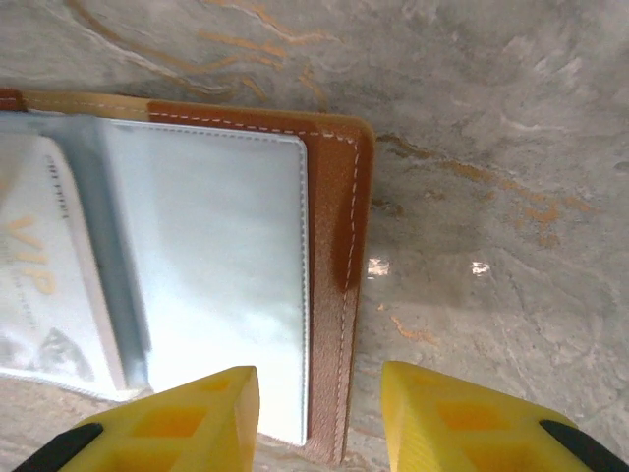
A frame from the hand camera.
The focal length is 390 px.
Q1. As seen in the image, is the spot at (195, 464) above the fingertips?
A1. no

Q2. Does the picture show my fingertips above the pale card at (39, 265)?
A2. no

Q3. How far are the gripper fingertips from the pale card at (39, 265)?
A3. roughly 9.2 centimeters

